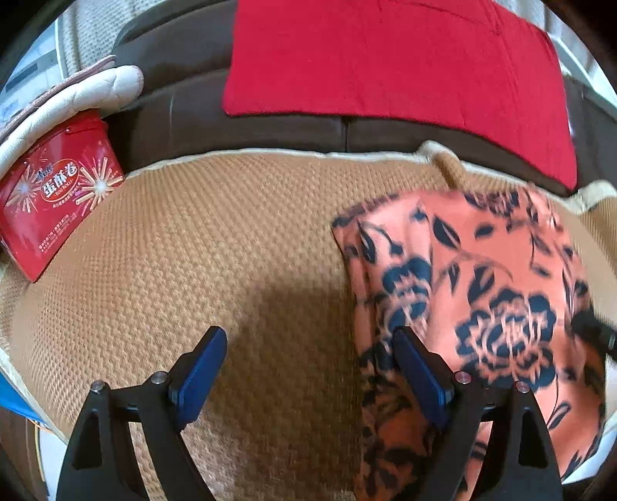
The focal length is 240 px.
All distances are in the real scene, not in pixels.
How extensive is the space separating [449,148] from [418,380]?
47.7 centimetres

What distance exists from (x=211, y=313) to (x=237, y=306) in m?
0.028

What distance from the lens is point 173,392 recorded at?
6.3cm

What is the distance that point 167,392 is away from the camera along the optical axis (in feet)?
0.207

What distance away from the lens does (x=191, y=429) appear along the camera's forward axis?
0.146m

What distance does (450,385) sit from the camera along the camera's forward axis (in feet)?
0.214

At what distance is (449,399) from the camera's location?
0.200 ft

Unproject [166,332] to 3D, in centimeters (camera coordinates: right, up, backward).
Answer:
(-13.7, -6.8, -19.4)

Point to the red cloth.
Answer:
(386, 58)

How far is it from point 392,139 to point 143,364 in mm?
512

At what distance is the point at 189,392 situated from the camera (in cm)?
6.9

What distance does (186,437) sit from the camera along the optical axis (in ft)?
0.456

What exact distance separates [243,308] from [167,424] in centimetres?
16.9

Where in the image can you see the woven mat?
(216,247)

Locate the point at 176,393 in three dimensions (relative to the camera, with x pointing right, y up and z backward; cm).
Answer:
(-4.5, -4.5, -6.3)

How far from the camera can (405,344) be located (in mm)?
98
